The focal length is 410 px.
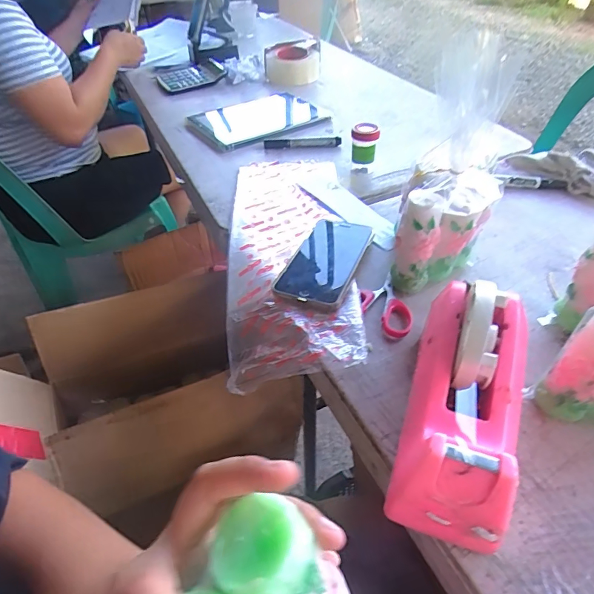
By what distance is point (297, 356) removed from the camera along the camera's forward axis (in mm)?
397

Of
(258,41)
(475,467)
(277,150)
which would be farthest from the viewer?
(258,41)

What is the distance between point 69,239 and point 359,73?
817mm

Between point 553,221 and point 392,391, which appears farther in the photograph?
point 553,221

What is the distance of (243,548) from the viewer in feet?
0.542

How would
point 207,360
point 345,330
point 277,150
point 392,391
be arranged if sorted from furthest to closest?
point 207,360, point 277,150, point 345,330, point 392,391

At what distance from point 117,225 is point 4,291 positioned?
73.3 centimetres

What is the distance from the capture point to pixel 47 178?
0.967 metres

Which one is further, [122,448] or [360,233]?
[122,448]

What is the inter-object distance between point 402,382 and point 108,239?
1002 millimetres

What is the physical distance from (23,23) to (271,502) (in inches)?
37.34

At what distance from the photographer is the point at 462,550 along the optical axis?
0.290 meters

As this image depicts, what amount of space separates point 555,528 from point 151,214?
1.114 m

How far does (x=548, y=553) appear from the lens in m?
0.284

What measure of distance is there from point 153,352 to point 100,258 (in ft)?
1.428

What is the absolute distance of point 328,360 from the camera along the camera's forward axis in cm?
39.0

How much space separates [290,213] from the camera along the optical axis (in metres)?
0.586

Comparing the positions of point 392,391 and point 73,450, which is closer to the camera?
point 392,391

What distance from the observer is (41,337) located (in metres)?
0.659

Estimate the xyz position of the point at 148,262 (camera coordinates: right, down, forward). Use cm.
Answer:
(-39.1, -9.0, 109.0)

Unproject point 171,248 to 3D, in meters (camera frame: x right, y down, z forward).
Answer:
(-0.327, -0.126, 1.084)

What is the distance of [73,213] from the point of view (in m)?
1.066

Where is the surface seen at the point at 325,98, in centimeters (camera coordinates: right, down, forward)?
(6.4, -45.1, 94.2)
